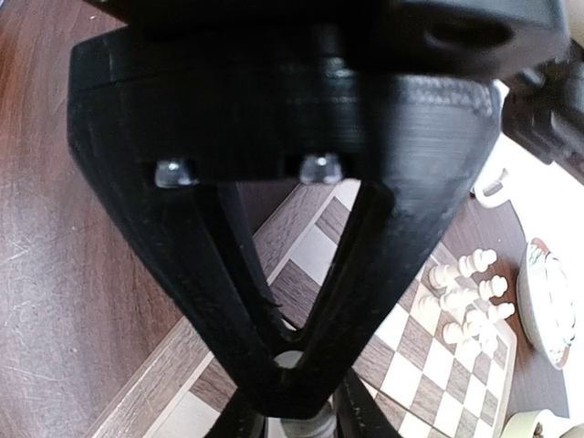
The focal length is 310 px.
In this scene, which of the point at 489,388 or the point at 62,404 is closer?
the point at 62,404

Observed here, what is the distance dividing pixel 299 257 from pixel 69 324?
13.0 cm

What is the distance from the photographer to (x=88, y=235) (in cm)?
14.1

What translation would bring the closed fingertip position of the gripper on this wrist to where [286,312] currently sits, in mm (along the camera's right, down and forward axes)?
(-7, -5, 62)

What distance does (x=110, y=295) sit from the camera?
13.6cm

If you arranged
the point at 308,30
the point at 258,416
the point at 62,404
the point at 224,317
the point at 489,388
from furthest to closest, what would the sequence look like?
the point at 489,388, the point at 62,404, the point at 258,416, the point at 224,317, the point at 308,30

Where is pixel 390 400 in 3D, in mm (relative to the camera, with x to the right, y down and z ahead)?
(57, 112, 160)

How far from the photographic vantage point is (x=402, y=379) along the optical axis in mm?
170

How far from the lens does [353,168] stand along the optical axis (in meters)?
0.038

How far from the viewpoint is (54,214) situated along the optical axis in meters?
0.134

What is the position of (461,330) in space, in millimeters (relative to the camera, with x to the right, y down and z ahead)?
(122, 84, 196)

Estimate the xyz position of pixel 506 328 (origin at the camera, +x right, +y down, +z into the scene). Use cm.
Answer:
(22.1, 11.7, 25.9)

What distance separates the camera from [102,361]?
120 millimetres

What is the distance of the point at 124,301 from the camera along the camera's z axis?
13.8 cm

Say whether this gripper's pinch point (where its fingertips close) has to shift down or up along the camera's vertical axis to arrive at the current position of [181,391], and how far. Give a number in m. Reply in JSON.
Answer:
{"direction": "down", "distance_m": 0.021}

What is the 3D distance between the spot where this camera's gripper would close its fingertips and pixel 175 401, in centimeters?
6.2

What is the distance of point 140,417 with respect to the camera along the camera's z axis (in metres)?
0.100

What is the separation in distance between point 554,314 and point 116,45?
1.471 feet

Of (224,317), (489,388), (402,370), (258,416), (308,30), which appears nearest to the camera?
(308,30)

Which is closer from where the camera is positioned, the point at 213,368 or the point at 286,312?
the point at 213,368

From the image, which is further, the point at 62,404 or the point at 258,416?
the point at 62,404

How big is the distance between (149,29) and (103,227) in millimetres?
148

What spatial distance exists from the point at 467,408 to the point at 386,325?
116 mm

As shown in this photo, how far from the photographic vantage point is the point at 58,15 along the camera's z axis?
0.581 ft

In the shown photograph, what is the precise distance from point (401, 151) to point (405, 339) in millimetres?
184

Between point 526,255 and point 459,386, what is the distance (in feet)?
0.781

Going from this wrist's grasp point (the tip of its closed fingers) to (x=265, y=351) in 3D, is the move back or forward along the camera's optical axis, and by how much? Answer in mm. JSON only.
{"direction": "back", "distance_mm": 28}
